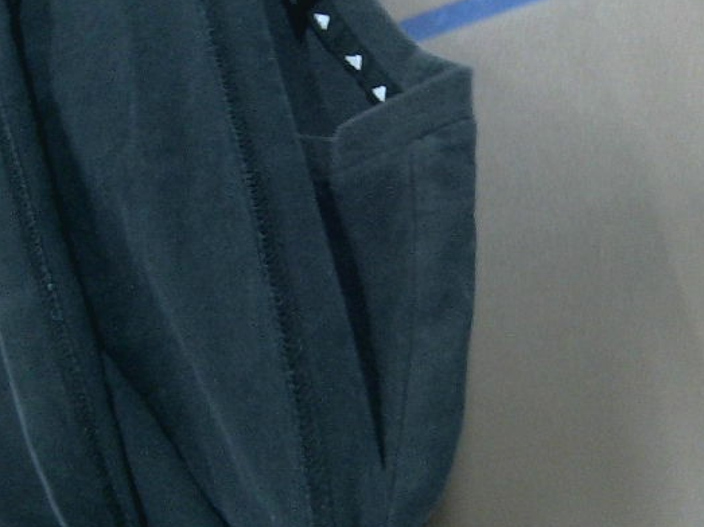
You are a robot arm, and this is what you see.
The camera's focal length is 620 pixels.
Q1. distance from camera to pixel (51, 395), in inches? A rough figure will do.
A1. 8 inches

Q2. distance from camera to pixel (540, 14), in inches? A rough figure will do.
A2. 8 inches

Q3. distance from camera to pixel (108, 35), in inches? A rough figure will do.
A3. 8 inches

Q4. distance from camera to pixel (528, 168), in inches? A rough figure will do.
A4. 8 inches

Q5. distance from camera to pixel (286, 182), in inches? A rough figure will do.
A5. 7 inches

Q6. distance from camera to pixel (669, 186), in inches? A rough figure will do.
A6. 8 inches

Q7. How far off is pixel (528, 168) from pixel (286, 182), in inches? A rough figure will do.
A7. 3 inches

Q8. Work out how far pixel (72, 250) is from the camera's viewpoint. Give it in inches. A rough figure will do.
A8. 8 inches

